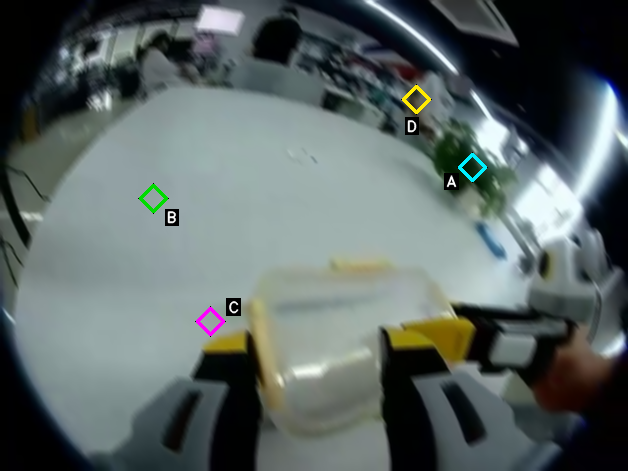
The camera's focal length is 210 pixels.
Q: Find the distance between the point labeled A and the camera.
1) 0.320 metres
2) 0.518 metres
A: 2
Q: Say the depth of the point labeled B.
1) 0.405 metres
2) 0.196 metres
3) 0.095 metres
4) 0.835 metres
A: 2
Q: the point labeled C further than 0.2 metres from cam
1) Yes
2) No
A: 2
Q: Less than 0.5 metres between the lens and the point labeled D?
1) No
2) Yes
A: 1
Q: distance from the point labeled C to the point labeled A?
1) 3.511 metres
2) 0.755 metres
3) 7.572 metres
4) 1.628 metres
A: 2
